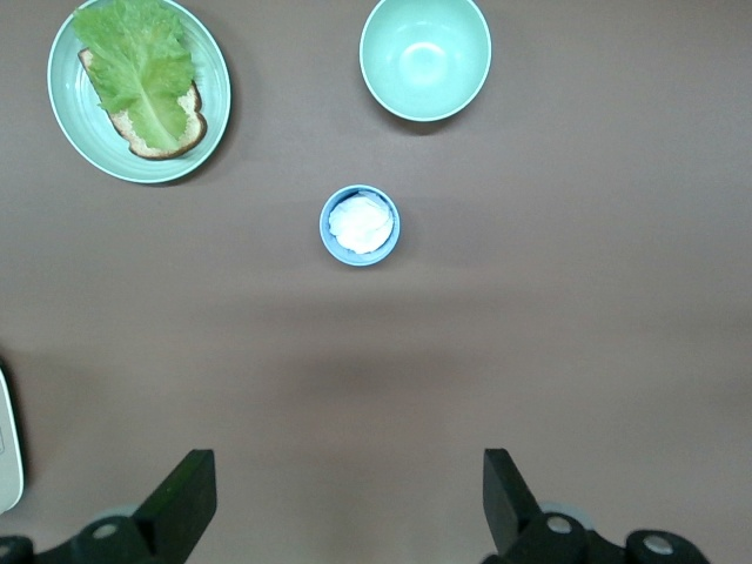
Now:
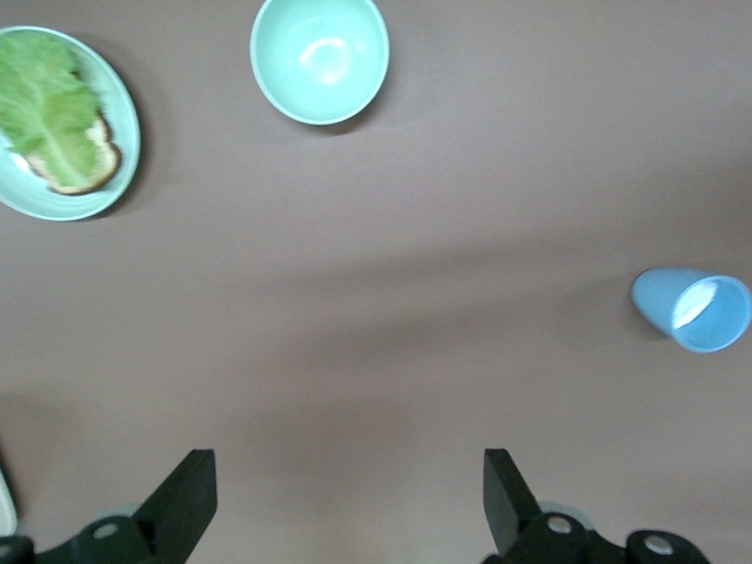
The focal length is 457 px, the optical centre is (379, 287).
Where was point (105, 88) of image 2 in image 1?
[203, 60]
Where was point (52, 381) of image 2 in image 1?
[90, 345]
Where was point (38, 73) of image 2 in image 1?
[144, 36]
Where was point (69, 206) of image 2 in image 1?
[145, 169]
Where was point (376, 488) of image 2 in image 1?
[403, 491]
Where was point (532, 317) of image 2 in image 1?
[580, 335]
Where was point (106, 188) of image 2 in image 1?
[185, 157]
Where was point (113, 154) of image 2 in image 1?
[199, 124]
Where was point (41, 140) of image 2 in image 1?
[136, 100]
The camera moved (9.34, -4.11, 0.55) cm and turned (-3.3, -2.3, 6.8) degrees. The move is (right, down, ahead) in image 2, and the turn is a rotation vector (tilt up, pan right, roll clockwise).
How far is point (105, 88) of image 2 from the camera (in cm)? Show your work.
Match in image 1: (203, 60)
Lens distortion: small
Corrected for the turn = (203, 60) rotated by (3.3, 2.3, -6.8) degrees = (192, 52)
Disparity in x = 192 − 105 = 87 px
Pixels from centre = 192 − 379 = -187 px
Depth = (focal length × move right − pixels from centre × move ahead) ÷ disparity = (457 × 9.34 − (-187) × 0.55) ÷ 87 = (4268.38 − (-102.85)) ÷ 87 = 4371.23 ÷ 87 = 50.2 cm
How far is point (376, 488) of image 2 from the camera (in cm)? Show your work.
Match in image 1: (403, 491)
Lens distortion: small
Corrected for the turn = (403, 491) rotated by (3.3, 2.3, -6.8) degrees = (443, 456)
Disparity in x = 443 − 376 = 67 px
Pixels from centre = 443 − 379 = 64 px
Depth = (focal length × move right − pixels from centre × move ahead) ÷ disparity = (457 × 9.34 − 64 × 0.55) ÷ 67 = (4268.38 − 35.2) ÷ 67 = 4233.18 ÷ 67 = 63.2 cm
